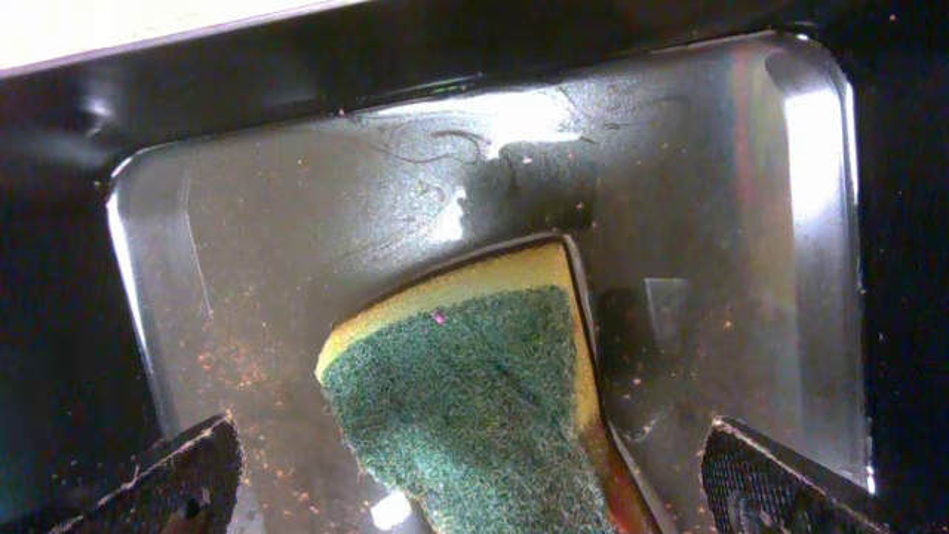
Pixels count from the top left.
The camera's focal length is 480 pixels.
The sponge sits 1.6 cm from the gripper's fingertips.
